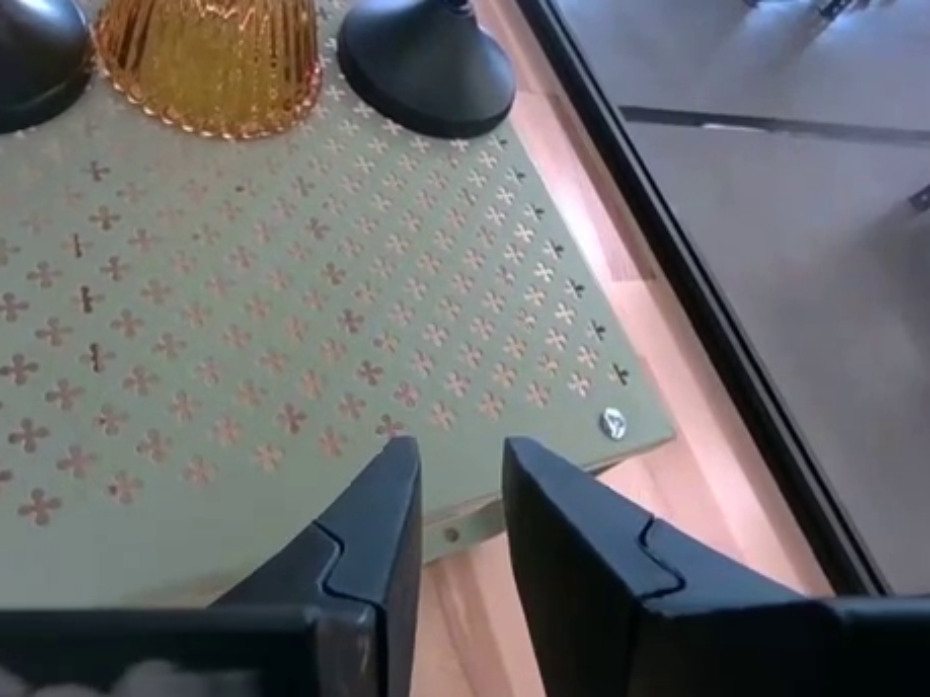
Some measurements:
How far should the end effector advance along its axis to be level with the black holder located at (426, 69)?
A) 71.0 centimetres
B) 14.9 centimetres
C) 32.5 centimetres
B)
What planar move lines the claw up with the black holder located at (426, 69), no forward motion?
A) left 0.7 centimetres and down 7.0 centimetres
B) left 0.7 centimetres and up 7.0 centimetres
B)
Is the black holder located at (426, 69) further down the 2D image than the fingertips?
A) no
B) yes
A)
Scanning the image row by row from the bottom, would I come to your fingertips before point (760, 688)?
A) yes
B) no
B)
